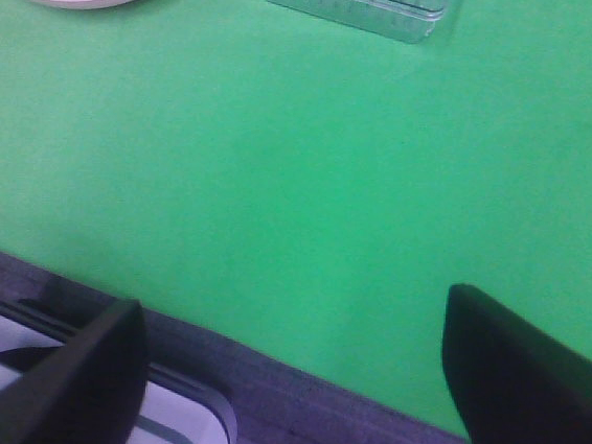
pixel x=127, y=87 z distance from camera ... 362 mm.
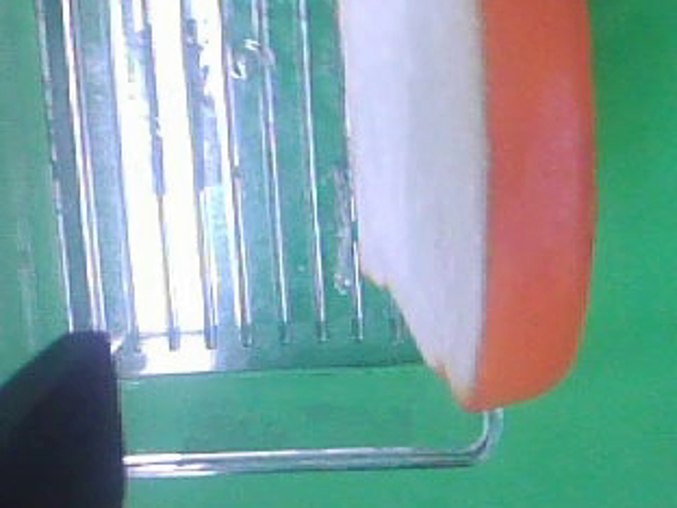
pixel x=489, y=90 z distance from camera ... 174 mm.
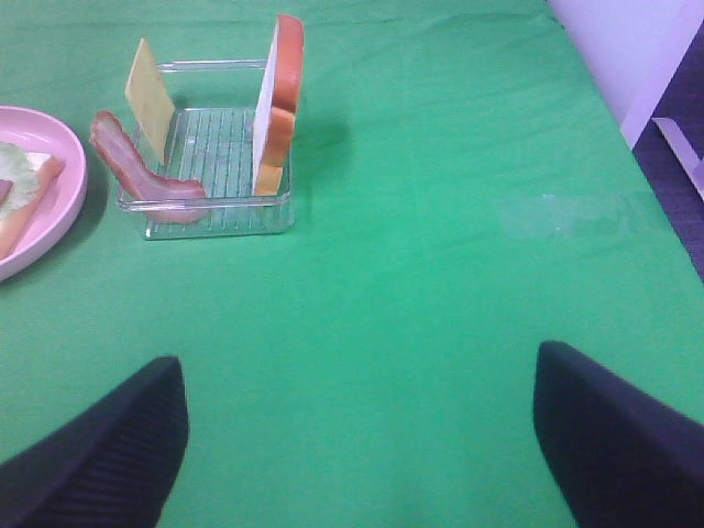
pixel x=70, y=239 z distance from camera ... 450 mm.
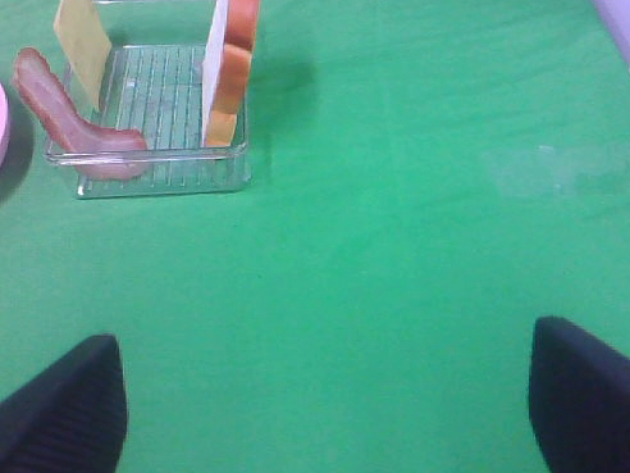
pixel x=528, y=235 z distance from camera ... 440 mm.
